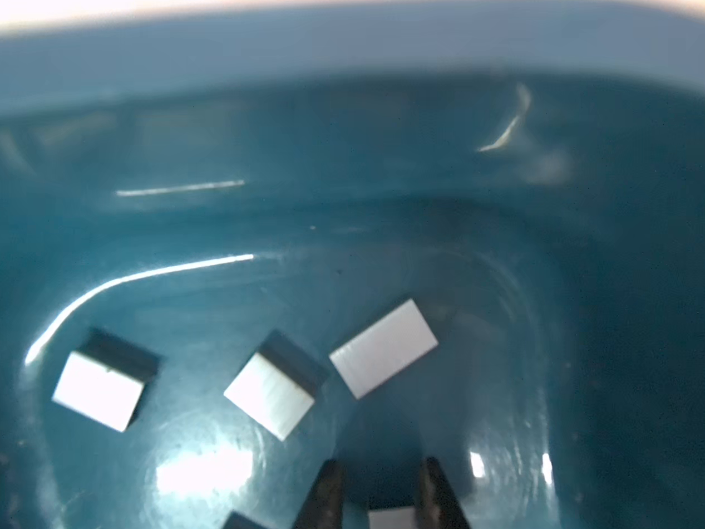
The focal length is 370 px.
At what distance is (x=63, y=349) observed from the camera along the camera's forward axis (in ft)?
0.306

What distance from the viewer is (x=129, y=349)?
92 mm

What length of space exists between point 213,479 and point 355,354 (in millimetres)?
47

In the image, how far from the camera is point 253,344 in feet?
0.302

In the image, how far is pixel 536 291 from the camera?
8.9 cm

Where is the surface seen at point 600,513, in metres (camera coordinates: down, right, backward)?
(0.059, 0.063, -0.090)

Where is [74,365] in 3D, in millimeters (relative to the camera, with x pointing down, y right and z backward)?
(22, -63, -90)

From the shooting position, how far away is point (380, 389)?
0.303 feet

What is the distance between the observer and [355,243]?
0.292ft

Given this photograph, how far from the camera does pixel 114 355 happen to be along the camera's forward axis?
9.2cm

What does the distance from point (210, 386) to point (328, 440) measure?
0.031m

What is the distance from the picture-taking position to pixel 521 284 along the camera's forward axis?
0.291ft

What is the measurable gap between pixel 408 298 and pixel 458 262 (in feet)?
0.048

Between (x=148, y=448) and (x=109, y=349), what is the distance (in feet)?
0.081

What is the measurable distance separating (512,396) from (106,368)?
3.83 inches

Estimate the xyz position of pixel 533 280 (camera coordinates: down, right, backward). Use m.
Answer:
(0.004, 0.045, -0.088)

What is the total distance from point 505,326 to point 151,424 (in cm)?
8.9

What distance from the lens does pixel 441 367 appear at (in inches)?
3.60
